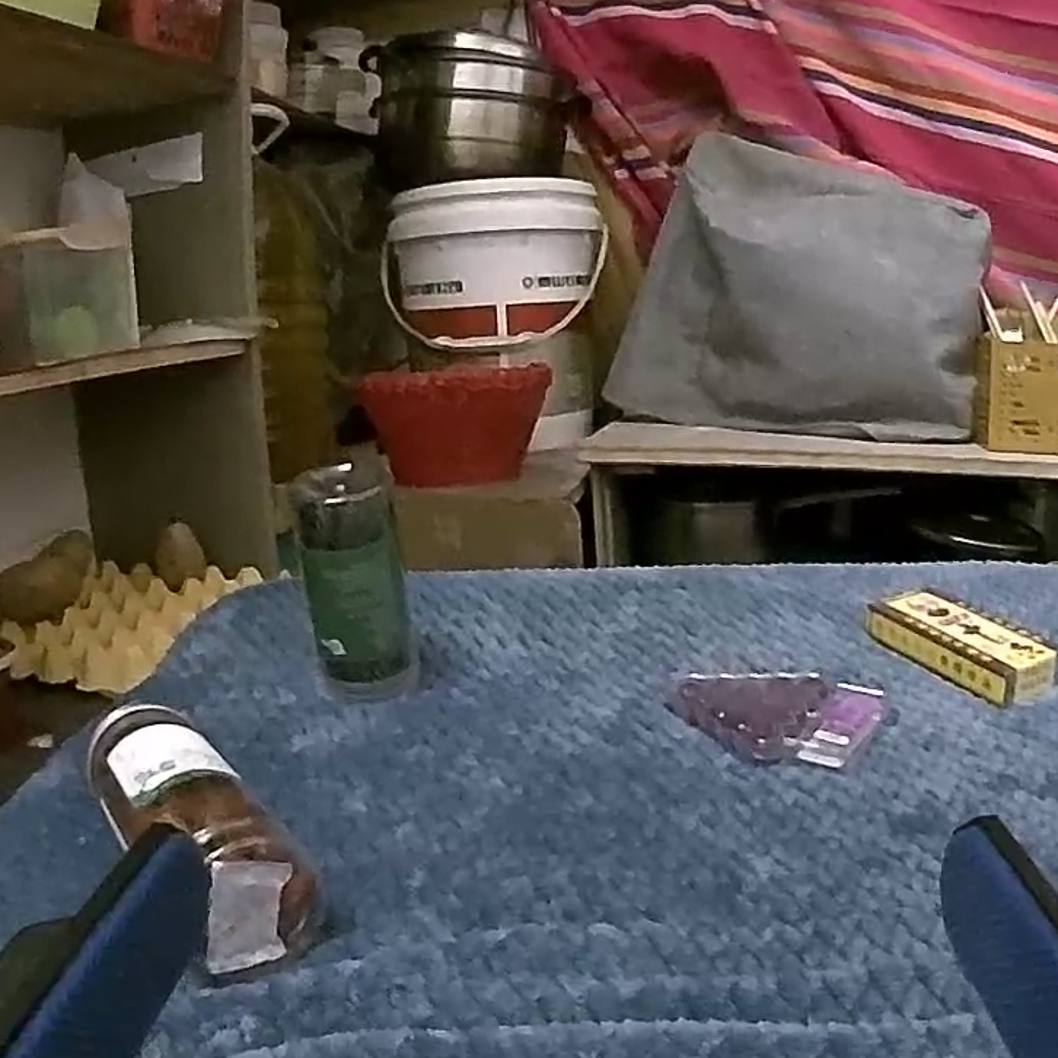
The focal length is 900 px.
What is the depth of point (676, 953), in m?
0.285
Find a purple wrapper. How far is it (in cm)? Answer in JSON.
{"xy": [781, 720], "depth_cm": 43.4}
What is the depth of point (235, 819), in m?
0.299
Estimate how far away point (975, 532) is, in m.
0.993
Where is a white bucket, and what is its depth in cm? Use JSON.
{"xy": [497, 265], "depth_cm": 111.6}
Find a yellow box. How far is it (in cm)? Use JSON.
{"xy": [966, 647], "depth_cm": 47.9}
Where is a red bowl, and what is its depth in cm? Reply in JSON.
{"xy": [449, 421], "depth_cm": 98.3}
